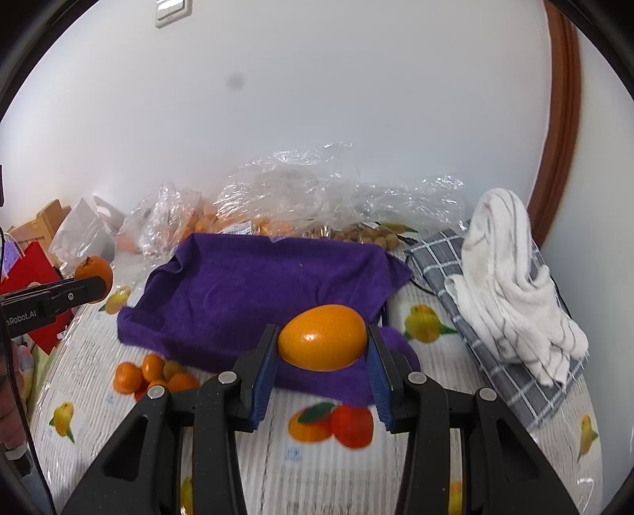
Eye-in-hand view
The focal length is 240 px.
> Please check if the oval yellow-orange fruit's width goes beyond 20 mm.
yes
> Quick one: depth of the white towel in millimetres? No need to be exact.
221
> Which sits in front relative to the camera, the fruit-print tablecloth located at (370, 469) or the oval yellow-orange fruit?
oval yellow-orange fruit
